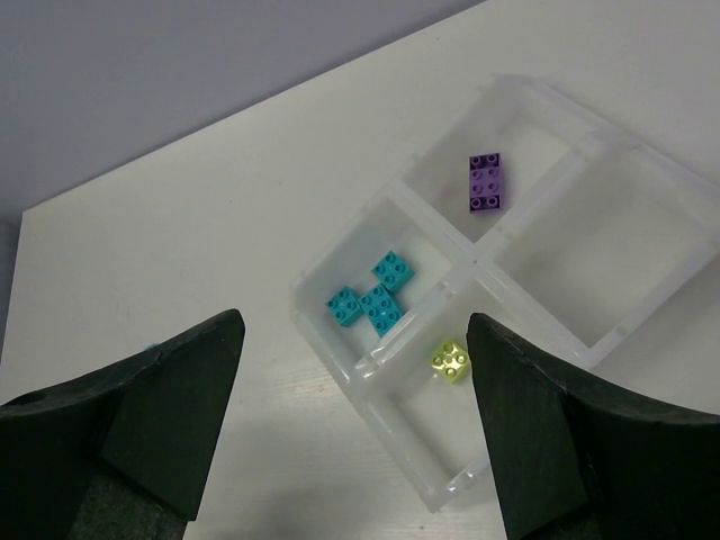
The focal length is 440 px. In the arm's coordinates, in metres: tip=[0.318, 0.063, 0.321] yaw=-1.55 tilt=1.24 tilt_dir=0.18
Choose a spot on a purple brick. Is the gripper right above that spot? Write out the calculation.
Purple brick: at (486, 168)
Spot straight below the gripper: (503, 383)
Gap right in the image ≈ 0.006 m, ignoring height (the point only appears left of the landing spot because of the viewpoint)
Gap up in the image ≈ 0.210 m
Image right, in the arm's axes = (cos(yaw), sin(yaw)) = (cos(-1.55), sin(-1.55)) = (0.021, -1.000)
Image up, in the arm's axes = (-sin(yaw), cos(yaw)) = (1.000, 0.021)
Move = gap right * image right + gap up * image up = 0.006 * (0.021, -1.000) + 0.210 * (1.000, 0.021) = (0.210, -0.002) m
Target = tip + move = (0.318, 0.063) + (0.210, -0.002) = (0.528, 0.061) m
Length of the move = sqrt(0.210^2 + (-0.002)^2) = 0.210 m
Lined up (within 0.02 m)? 0.210 >= 0.02, so no
